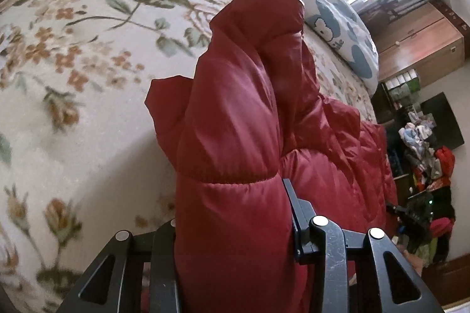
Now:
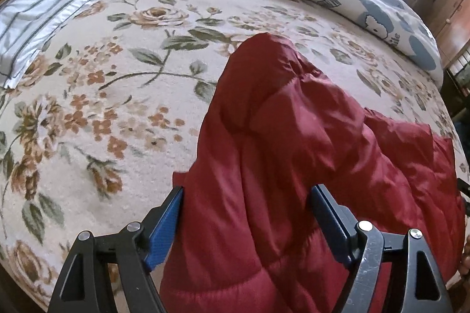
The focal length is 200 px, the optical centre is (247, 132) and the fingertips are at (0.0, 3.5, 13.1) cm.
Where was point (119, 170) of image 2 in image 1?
[77, 103]
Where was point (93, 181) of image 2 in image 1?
[49, 113]
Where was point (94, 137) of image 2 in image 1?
[55, 69]
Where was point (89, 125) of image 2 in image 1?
[51, 57]
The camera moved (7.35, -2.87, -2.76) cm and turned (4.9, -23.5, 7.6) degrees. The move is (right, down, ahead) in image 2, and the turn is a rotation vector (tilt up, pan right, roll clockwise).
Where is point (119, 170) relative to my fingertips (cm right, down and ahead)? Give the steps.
Same point in image 1: (77, 103)
Lens distortion: too large to triangulate
Depth by eye ≈ 21.2 cm
Right of the camera ≈ -16.3 cm
Down from the camera ≈ 4.8 cm
From the fingertips = (right, down, depth) - fingertips = (-16.3, 4.8, 21.2) - (0.0, 3.5, 13.1) = (-16.3, 1.3, 8.1) cm
Would closing now pinch that exact spot? no
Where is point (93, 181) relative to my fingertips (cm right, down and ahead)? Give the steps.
Same point in image 1: (49, 113)
Lens distortion: too large to triangulate
Depth by eye ≈ 19.1 cm
Right of the camera ≈ -19.5 cm
Down from the camera ≈ 6.2 cm
From the fingertips = (right, down, depth) - fingertips = (-19.5, 6.2, 19.1) - (0.0, 3.5, 13.1) = (-19.5, 2.7, 6.0) cm
Would closing now pinch that exact spot? no
